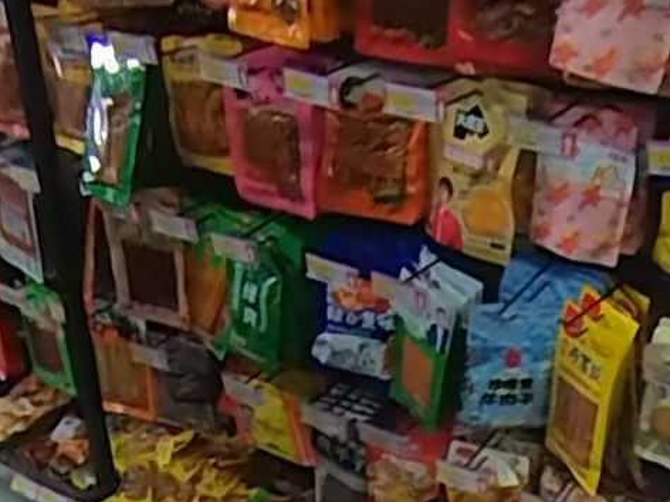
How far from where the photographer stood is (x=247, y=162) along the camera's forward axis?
1.550 meters

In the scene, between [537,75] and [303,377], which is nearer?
[537,75]

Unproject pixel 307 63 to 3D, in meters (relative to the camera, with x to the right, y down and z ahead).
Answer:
(-0.039, -0.277, 1.412)

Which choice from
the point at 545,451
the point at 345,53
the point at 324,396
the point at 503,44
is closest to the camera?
the point at 503,44

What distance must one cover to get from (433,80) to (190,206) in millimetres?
599

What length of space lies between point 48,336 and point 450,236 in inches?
40.74

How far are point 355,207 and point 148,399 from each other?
916 mm

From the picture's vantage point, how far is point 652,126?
4.136ft

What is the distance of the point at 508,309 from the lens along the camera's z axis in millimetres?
1352

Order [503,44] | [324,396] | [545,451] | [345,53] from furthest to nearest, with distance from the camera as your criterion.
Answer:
[324,396] > [545,451] > [345,53] > [503,44]

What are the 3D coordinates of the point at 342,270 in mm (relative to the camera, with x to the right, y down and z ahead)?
(13, 30, 1460)

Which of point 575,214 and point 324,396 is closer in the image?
point 575,214

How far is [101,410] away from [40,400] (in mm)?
299

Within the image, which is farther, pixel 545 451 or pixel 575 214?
pixel 545 451

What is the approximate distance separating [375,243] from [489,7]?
435 millimetres

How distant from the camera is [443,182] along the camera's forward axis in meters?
1.451

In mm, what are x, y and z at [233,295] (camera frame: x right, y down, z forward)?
(-175, 79, 1669)

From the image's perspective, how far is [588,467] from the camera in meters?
1.372

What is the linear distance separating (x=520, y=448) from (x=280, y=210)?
0.573 m

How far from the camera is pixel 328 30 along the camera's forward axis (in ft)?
4.501

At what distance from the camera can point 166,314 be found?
1.928m

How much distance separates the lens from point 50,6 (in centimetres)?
160.6

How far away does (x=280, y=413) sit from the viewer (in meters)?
1.762
